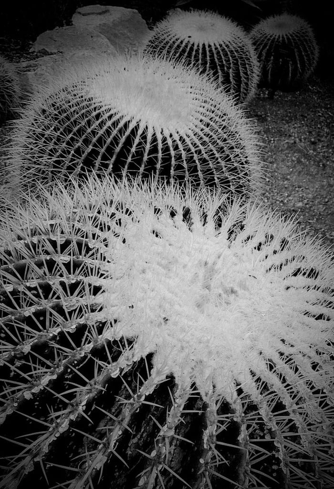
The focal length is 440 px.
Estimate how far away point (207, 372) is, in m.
0.655
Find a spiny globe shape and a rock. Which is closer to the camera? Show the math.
Spiny globe shape: pixel (135, 128), depth ≈ 99.1 cm
Rock: pixel (84, 42), depth ≈ 184.7 cm
Comparison: 99.1 < 184.7
Closer to the camera: spiny globe shape
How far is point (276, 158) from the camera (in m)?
1.590
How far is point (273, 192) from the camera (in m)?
1.451
